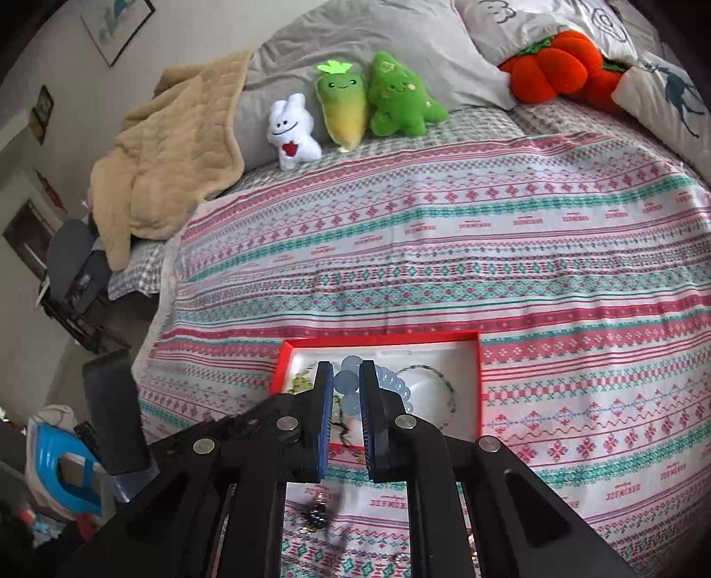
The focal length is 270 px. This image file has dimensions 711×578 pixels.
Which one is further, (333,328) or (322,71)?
(322,71)

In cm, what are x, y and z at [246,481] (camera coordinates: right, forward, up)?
(-2.4, 5.2, -4.3)

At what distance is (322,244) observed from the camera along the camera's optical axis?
1.328 feet

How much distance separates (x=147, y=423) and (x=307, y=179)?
0.522 meters

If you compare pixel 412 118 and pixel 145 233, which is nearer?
pixel 412 118

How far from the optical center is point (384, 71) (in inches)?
16.38

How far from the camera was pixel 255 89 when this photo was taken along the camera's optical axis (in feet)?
1.902

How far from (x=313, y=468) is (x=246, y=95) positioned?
2.857ft

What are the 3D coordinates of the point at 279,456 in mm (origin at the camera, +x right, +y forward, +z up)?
(-18, 63, -41)

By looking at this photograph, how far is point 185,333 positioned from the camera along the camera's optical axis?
1.343ft

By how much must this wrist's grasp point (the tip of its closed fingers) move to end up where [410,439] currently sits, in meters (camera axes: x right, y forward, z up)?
(0.017, -0.059, -0.003)

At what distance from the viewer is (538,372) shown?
0.643ft

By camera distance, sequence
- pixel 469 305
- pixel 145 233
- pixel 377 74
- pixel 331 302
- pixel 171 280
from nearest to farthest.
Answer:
pixel 469 305, pixel 331 302, pixel 377 74, pixel 171 280, pixel 145 233

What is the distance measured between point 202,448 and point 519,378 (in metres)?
0.242

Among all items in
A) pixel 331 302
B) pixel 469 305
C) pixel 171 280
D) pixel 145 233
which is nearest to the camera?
pixel 469 305

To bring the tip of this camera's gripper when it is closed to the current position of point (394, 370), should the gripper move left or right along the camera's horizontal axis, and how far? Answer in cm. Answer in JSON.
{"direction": "right", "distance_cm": 3.8}

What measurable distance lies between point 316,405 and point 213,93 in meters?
0.979

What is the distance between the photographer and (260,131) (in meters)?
0.613

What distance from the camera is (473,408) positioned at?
173 mm

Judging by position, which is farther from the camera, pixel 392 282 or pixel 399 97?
pixel 399 97

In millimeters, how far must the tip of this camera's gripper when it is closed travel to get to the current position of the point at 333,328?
181

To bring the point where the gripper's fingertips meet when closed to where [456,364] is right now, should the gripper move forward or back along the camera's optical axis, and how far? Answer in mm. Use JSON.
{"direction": "forward", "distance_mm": 70}

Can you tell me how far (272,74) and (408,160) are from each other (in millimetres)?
552

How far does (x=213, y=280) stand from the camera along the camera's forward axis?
48.2 centimetres

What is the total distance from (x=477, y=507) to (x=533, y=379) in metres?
0.197

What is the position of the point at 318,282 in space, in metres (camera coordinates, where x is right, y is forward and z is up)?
(-0.037, 0.342, 0.022)

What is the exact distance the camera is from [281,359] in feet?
0.831
